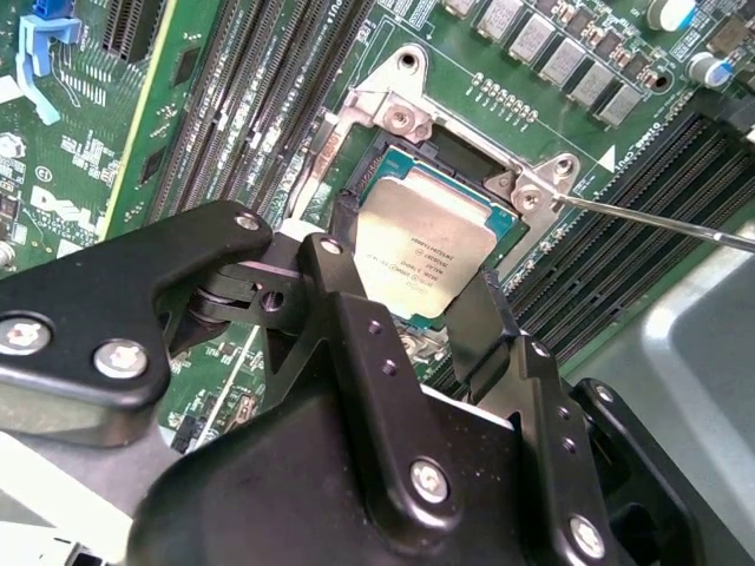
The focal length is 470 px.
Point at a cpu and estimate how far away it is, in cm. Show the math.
Pixel: (425, 242)
Opposite edges: (358, 209), (474, 272)
Size in pixels = sqrt((474 - 358)^2 + (272 - 209)^2) = 132 px
True size ≈ 4.3 cm
Distance from the camera = focal length * true size / size in pixels = 470 * 4.3 / 132 = 15.3 cm
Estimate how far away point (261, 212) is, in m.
0.15
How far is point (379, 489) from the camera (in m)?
0.06
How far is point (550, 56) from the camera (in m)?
0.12
